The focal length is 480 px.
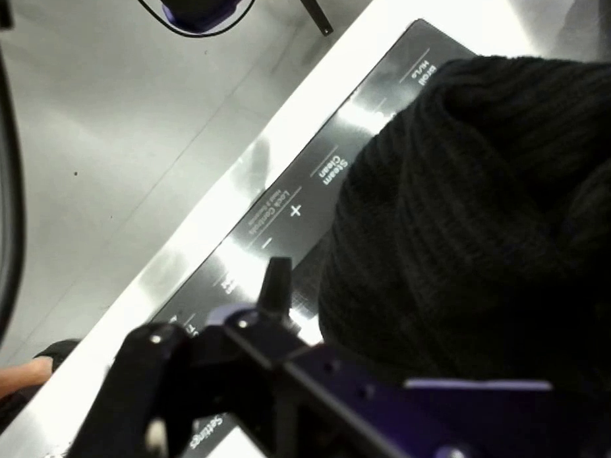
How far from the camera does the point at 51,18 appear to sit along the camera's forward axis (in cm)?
139.7

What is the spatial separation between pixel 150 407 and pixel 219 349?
0.027 metres

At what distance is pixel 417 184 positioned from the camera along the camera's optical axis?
0.125 m

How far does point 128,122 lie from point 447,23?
1.233 m

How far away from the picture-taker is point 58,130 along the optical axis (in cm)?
138.6

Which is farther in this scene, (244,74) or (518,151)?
(244,74)

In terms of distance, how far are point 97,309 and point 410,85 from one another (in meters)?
1.290

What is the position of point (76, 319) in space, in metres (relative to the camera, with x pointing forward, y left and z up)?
(1.351, 0.617, -0.246)

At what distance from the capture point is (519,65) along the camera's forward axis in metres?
0.128

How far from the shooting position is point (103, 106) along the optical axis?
1.343 m

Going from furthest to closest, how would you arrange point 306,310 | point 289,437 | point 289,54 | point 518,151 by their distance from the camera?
point 289,54
point 306,310
point 518,151
point 289,437

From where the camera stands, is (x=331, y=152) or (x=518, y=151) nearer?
(x=518, y=151)

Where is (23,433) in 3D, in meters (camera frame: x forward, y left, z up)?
(0.307, 0.171, -0.125)

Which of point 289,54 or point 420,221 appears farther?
point 289,54

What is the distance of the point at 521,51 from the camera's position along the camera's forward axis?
0.209m

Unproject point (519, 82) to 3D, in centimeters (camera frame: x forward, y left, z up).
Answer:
(12.6, -5.7, 3.9)

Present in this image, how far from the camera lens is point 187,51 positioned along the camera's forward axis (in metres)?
1.270

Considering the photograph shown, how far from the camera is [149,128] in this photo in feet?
4.274

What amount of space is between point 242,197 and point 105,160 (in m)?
1.197

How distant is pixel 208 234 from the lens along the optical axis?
270 millimetres

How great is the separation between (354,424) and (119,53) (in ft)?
4.721

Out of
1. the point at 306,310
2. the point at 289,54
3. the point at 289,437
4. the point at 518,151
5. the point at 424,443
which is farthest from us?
the point at 289,54
